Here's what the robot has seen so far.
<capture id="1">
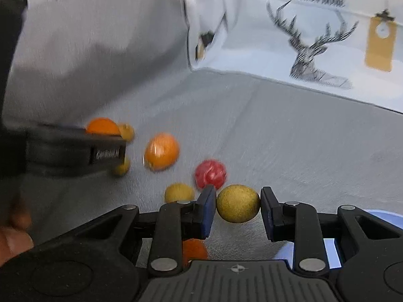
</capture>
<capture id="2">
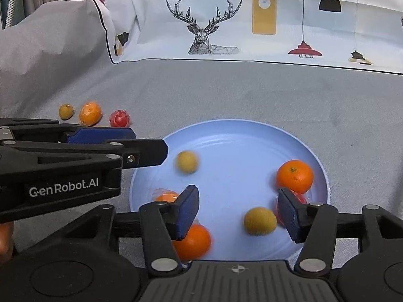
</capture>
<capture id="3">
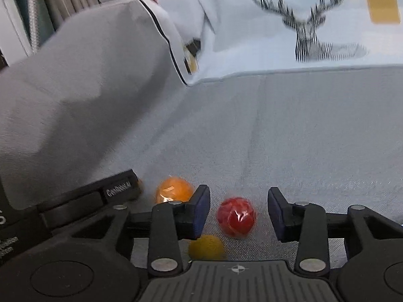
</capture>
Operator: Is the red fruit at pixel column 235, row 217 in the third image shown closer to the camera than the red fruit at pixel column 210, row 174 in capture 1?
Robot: yes
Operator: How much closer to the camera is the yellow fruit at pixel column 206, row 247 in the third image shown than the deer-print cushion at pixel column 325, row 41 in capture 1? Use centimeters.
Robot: 31.8 cm
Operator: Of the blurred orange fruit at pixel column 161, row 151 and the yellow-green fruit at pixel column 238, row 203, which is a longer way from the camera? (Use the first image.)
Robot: the blurred orange fruit
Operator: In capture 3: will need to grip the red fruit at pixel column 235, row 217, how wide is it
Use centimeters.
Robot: about 3.1 cm
